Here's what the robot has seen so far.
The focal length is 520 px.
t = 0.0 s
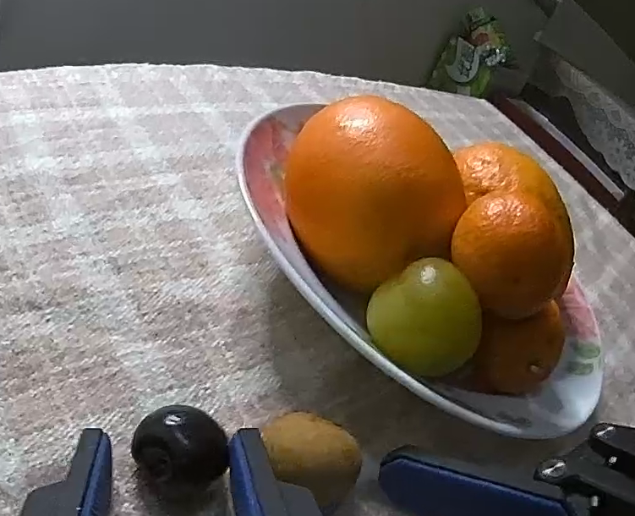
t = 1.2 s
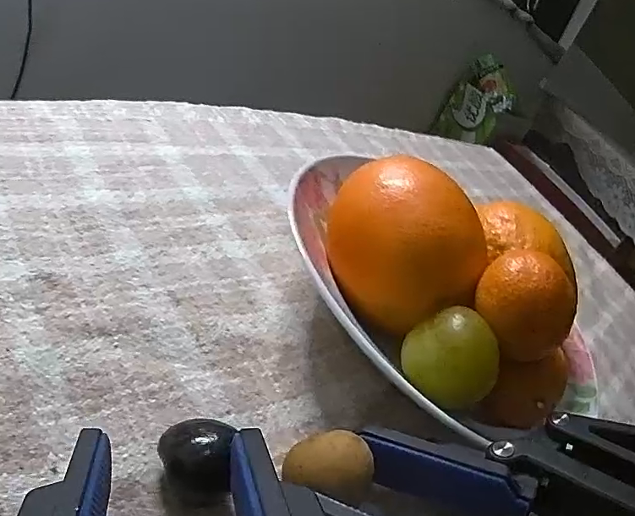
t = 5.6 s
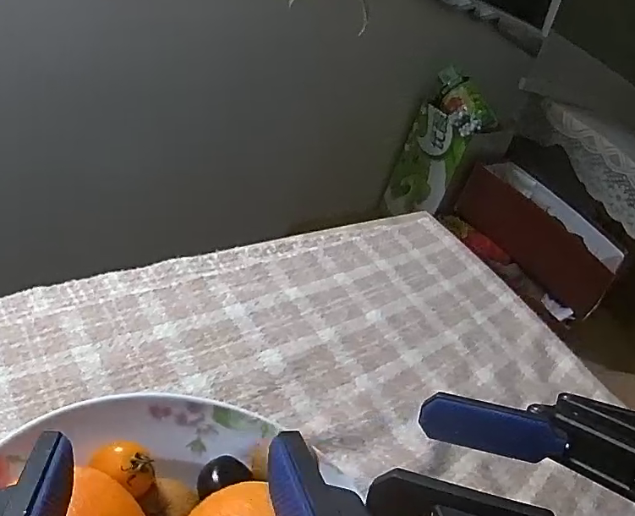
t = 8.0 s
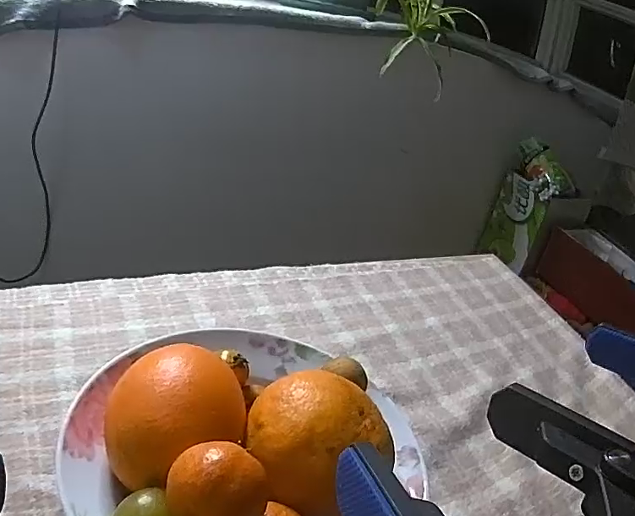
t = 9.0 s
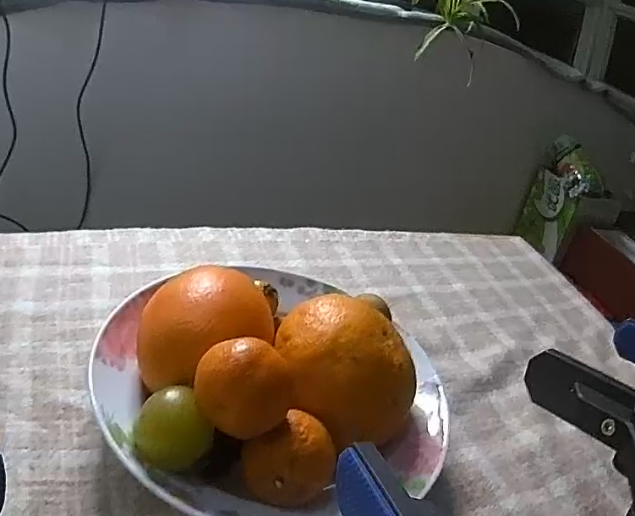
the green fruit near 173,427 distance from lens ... 0.180 metres.
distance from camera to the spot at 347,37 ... 0.658 metres.
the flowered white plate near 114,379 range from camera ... 0.216 metres.
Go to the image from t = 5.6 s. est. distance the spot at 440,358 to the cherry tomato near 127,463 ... 0.233 metres.
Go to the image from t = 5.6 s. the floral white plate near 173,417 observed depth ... 0.202 metres.
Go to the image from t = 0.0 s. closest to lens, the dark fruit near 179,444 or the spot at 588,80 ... The dark fruit near 179,444.
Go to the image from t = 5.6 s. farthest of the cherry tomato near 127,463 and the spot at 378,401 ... The spot at 378,401.
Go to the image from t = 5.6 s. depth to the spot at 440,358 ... 0.341 metres.
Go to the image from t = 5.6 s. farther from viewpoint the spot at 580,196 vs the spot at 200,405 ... The spot at 580,196.
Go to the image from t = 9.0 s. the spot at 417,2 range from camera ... 0.631 metres.
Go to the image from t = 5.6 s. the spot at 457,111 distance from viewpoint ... 0.839 metres.
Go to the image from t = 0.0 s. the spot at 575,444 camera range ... 0.198 metres.
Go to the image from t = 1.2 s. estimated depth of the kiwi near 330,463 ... 0.136 metres.
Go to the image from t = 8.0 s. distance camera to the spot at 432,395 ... 0.343 metres.
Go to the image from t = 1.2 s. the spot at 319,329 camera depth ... 0.207 metres.
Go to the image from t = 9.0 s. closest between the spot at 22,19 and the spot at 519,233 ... The spot at 22,19.
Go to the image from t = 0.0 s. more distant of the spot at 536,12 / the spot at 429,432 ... The spot at 536,12.
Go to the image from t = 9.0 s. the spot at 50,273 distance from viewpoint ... 0.309 metres.
